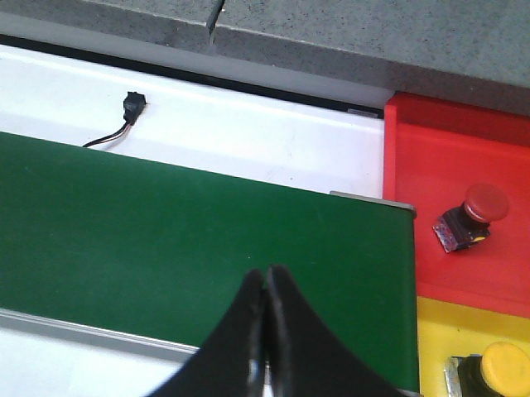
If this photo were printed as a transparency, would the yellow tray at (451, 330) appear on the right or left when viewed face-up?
right
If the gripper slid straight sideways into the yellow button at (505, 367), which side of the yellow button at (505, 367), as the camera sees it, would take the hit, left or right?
left
